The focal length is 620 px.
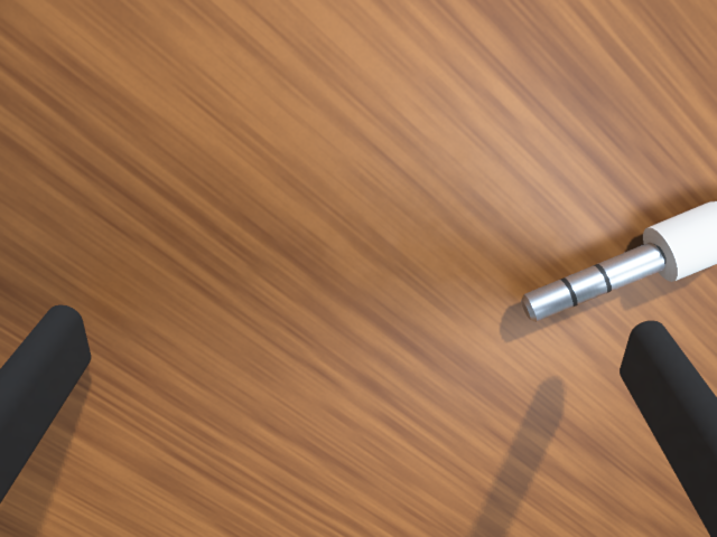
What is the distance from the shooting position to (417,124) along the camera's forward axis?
0.120 meters

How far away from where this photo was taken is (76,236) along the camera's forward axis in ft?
0.398

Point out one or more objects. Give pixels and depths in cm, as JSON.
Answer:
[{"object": "plug", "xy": [661, 253], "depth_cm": 12.5}]

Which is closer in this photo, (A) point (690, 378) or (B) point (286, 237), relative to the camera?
(A) point (690, 378)

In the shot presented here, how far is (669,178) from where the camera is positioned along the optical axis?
5.09 inches

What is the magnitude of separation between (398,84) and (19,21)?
0.223 feet

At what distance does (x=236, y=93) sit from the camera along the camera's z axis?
0.115 meters

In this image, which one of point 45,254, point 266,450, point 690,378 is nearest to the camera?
point 690,378

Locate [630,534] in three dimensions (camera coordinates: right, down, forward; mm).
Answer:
(72, 70, 162)

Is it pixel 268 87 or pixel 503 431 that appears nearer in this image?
pixel 268 87

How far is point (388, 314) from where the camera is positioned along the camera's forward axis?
0.134 metres

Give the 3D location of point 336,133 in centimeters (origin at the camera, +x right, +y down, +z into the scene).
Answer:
(-0.4, -2.6, 12.0)

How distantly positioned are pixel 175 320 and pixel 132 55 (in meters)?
0.053

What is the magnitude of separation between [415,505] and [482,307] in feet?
0.179

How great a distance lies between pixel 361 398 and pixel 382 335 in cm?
1.7

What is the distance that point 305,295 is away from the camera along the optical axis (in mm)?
130

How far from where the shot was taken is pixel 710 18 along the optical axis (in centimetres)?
11.9

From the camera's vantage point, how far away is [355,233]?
127 mm
